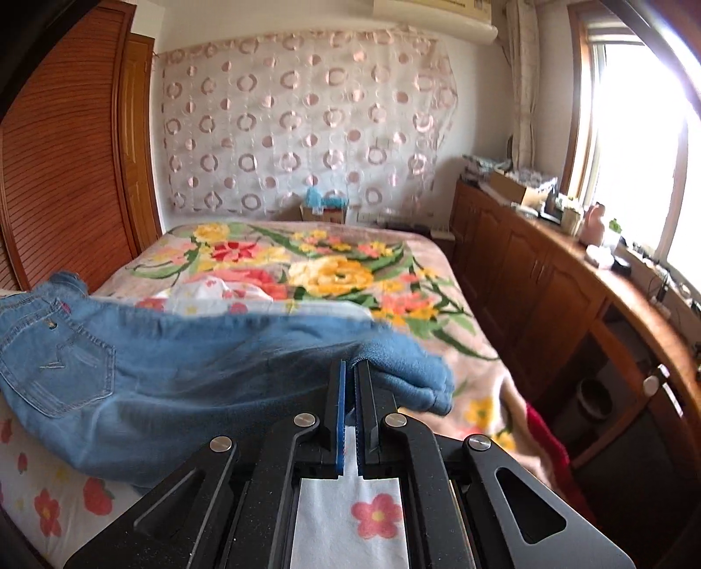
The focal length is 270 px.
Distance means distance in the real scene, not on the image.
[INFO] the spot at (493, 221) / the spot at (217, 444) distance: 1.67 metres
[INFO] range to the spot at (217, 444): 0.06 metres
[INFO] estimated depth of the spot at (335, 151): 1.69 metres
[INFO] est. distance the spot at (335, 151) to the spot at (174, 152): 1.26 metres
